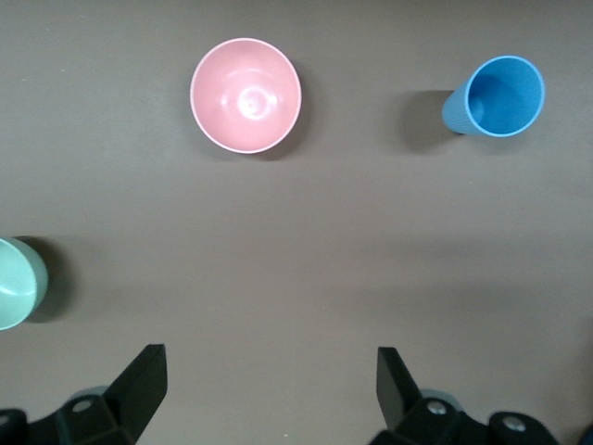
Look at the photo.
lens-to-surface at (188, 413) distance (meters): 0.559
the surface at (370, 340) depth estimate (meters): 0.531
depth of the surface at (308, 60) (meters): 0.476
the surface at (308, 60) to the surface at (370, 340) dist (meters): 0.405
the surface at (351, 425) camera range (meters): 0.553
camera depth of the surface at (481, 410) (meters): 0.543
